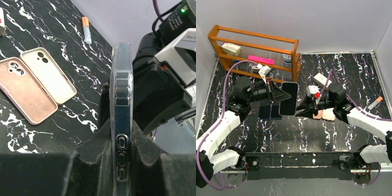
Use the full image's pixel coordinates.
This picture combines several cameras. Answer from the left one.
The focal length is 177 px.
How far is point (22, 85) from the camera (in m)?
0.382
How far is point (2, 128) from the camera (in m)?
0.325
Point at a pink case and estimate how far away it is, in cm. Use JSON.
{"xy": [21, 91], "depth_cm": 37.6}
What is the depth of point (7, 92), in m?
0.346
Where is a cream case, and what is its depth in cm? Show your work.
Location: (49, 75)
Opposite edges: (30, 49), (68, 99)
Size in the image = sqrt((68 - 30)^2 + (99 - 49)^2) = 63 px
Physical size: about 15.3 cm
Depth = focal length * physical size / size in the image = 177 * 15.3 / 63 = 43.0 cm
